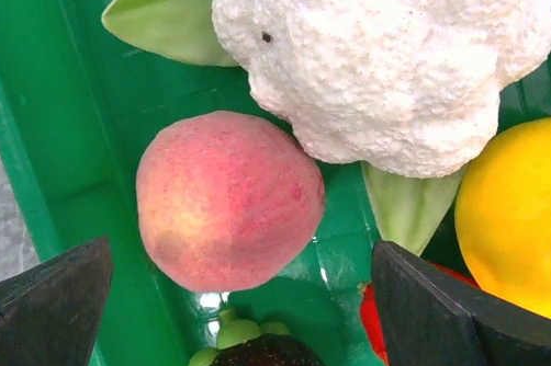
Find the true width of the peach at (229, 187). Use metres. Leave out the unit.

0.070

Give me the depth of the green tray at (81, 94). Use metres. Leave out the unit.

0.214

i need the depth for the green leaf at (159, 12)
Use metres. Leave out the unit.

0.183

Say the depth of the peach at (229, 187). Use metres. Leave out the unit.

0.162

